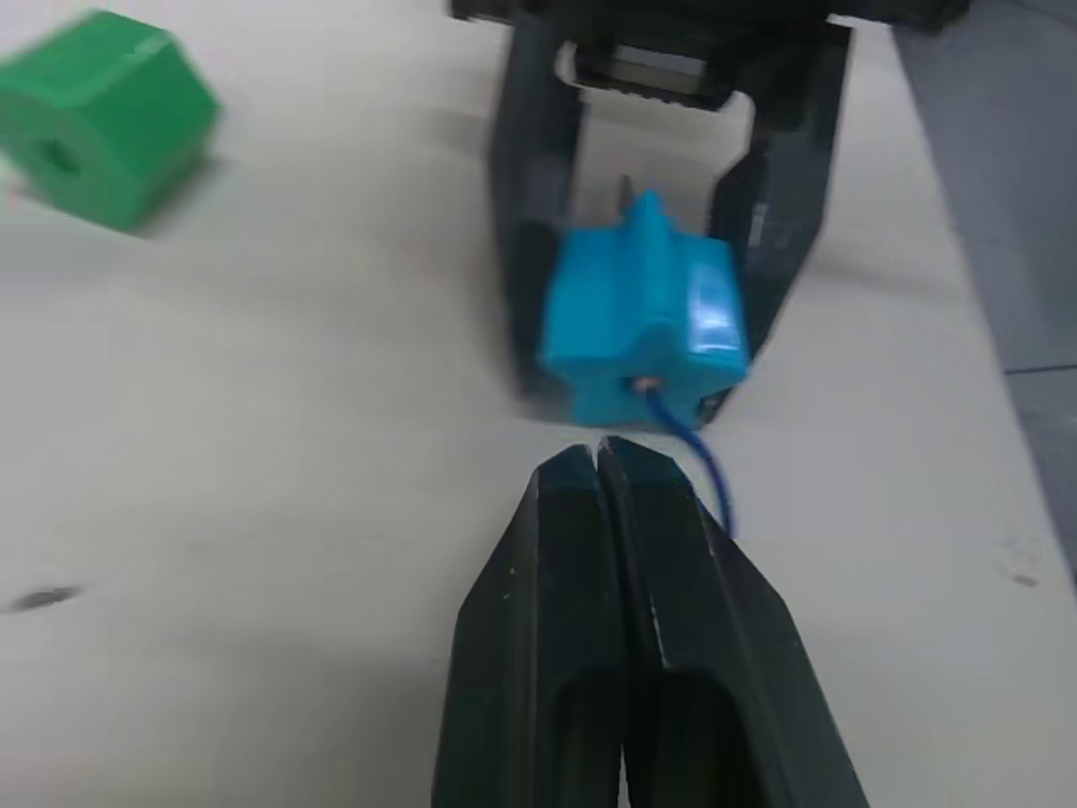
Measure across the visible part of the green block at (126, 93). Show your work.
Physical size ~ 4.0 cm
Opposite edges: (30, 178), (179, 47)
Apparent size = sqrt((179 - 30)**2 + (178 - 47)**2) = 198 px
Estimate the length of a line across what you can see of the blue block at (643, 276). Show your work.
Physical size ~ 3.9 cm
Opposite edges: (642, 196), (646, 420)
Apparent size = sqrt((646 - 642)**2 + (420 - 196)**2) = 224 px
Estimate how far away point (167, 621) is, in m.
0.10
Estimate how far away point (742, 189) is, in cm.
12.2
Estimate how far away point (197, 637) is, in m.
0.10
